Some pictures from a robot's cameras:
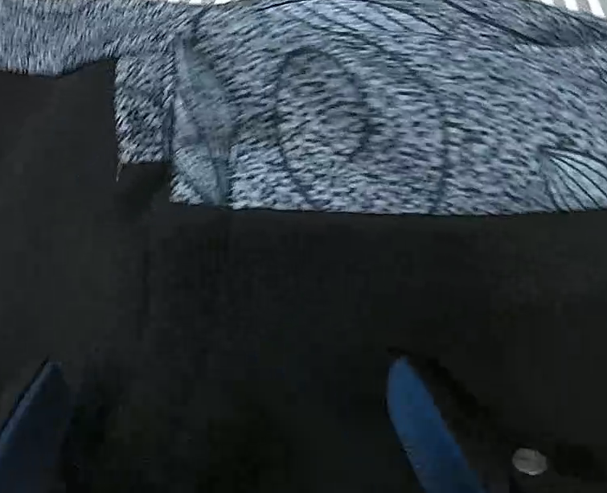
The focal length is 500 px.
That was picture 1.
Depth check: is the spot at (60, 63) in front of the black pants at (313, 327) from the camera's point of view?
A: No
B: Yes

A

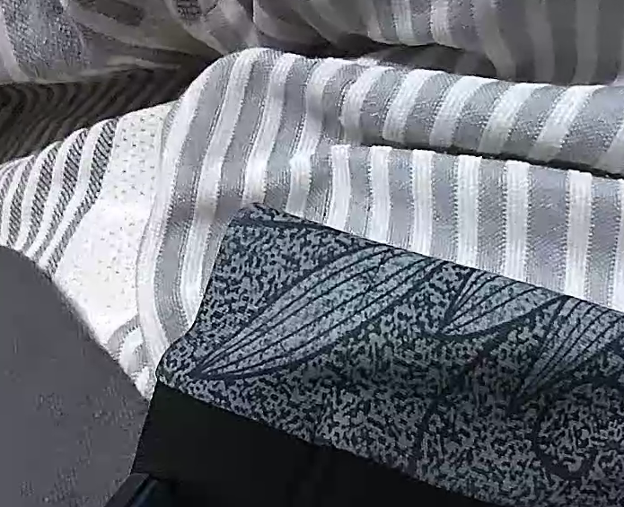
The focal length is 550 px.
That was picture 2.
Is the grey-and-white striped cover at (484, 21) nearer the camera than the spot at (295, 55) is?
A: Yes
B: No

A

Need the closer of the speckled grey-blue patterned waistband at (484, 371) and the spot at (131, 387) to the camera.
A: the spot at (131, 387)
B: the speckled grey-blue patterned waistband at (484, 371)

B

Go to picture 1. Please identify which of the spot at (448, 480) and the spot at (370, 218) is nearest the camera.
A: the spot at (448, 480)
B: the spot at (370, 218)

A

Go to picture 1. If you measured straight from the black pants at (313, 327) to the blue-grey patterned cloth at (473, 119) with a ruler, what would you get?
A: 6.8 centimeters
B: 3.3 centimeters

A

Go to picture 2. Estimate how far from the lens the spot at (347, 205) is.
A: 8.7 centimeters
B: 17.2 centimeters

B

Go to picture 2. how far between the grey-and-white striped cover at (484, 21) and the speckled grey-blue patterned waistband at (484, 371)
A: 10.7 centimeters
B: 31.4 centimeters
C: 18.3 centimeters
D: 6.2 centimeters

A

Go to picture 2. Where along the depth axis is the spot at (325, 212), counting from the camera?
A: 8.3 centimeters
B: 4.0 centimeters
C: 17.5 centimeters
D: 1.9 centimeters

C

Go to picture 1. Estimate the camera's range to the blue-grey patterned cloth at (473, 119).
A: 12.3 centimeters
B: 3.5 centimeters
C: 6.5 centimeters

A

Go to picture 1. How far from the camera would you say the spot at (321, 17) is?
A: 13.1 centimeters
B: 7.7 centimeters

A

